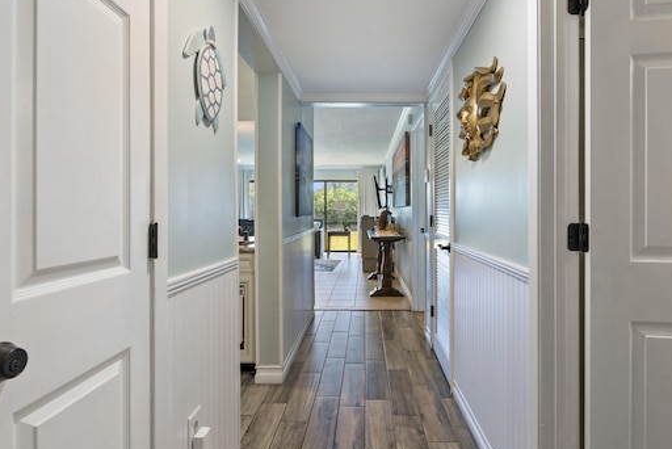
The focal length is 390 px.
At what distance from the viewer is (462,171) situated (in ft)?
7.28

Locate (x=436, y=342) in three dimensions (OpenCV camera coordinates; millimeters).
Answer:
(818, 947, 3093)

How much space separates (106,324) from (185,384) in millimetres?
483

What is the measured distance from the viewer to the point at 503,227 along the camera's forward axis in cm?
157

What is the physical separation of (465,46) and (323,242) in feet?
28.8

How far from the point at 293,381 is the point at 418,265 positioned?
2.15 meters

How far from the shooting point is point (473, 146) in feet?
6.15

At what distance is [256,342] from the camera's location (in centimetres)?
276

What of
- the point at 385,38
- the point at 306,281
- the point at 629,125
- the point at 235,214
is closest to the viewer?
the point at 629,125

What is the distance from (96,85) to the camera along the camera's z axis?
0.88 metres

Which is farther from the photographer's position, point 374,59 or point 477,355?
point 374,59

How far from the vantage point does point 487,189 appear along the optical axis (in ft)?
5.77

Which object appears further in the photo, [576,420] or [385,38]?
[385,38]

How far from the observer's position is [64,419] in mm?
806

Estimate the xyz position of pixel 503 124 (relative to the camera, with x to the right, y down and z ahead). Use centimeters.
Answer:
(70, -42, 157)

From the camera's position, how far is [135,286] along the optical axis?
1.02m

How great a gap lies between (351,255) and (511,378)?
9.01m

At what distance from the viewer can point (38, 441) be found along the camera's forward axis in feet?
2.44

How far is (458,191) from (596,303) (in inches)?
52.0

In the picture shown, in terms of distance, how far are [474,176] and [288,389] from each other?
1791 millimetres

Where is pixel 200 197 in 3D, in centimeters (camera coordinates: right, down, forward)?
(-47, -9, 141)

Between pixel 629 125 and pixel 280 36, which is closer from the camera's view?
pixel 629 125

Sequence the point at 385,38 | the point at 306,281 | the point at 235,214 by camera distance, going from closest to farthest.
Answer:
the point at 235,214 → the point at 385,38 → the point at 306,281
